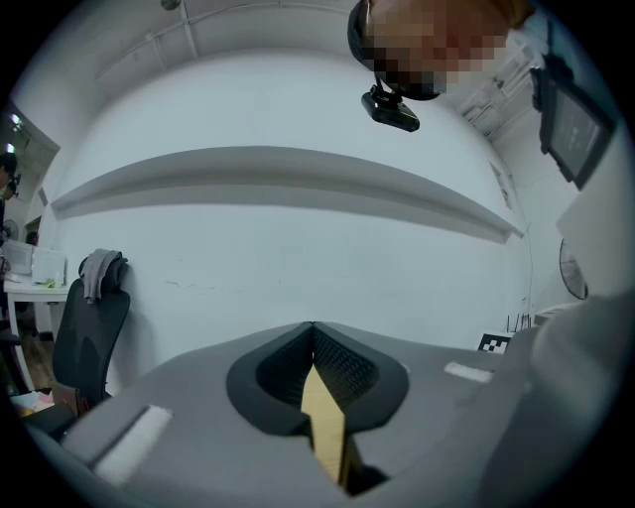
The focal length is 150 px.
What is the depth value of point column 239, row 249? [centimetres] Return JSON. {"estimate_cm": 55.4}
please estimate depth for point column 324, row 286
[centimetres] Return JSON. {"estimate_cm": 58.6}
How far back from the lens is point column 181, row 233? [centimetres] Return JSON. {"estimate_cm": 51.7}
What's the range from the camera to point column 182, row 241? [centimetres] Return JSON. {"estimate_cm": 51.3}
